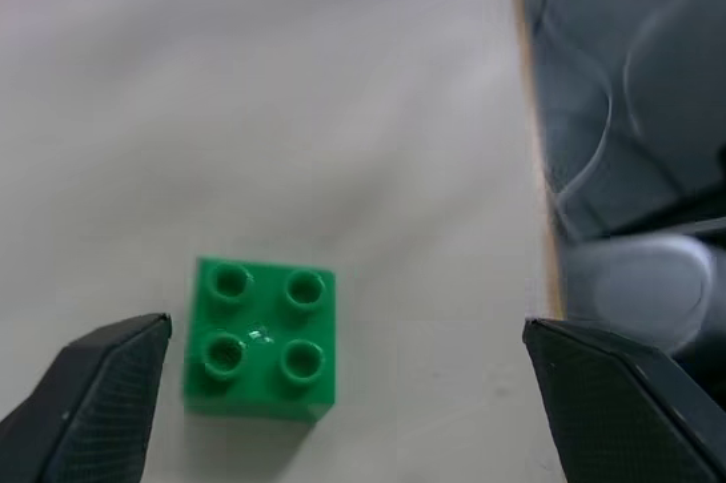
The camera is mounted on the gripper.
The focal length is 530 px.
Input: What's the distance to the small green studded plastic brick from the camera position? (in inches) Round it.
Output: Approx. 4 inches
Input: i wonder if the small green studded plastic brick is wider than 2 inches
Output: Nope
